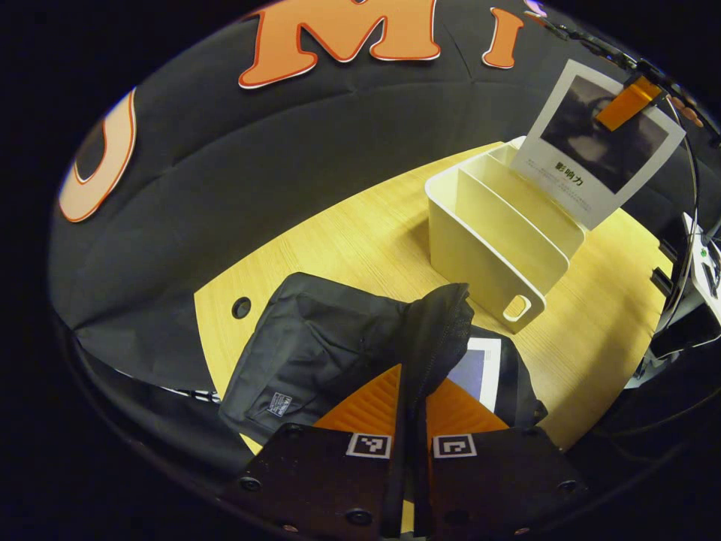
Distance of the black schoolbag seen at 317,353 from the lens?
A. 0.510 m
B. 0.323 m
B
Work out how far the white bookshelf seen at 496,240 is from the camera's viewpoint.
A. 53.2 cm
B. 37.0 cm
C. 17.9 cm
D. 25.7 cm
B
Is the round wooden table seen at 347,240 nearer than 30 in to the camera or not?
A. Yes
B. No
A
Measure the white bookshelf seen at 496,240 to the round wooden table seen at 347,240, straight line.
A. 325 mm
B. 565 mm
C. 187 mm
A
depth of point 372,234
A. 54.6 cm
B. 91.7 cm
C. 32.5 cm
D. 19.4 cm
A
